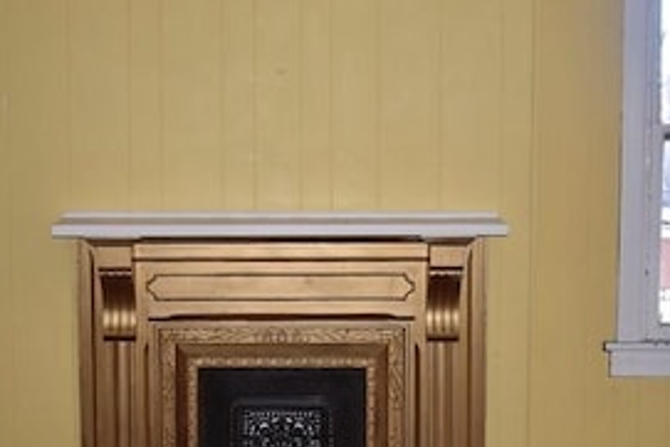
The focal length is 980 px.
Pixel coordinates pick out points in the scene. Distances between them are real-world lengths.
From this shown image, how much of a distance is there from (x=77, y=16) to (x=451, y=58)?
1164mm

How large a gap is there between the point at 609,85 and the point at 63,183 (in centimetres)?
185

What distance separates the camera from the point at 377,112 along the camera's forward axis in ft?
9.98

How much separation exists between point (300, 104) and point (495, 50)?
62 centimetres

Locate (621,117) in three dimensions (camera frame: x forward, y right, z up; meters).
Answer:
(3.37, 0.97, 0.36)

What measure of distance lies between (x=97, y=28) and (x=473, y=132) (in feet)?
3.97

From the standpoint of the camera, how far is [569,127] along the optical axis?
338 cm

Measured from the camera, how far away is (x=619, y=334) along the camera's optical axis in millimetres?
3422

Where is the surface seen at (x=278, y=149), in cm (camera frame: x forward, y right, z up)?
(304, -18, 23)

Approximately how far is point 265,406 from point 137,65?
113cm

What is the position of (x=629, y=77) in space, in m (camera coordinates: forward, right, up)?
(3.36, 0.99, 0.49)

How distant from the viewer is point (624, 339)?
11.2 feet

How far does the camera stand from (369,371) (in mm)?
3002

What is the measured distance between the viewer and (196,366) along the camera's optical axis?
2985mm

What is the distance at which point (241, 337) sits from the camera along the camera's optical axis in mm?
2972

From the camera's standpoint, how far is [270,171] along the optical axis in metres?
3.05

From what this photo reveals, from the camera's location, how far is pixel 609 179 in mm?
3398

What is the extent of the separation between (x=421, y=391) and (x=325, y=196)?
669 millimetres
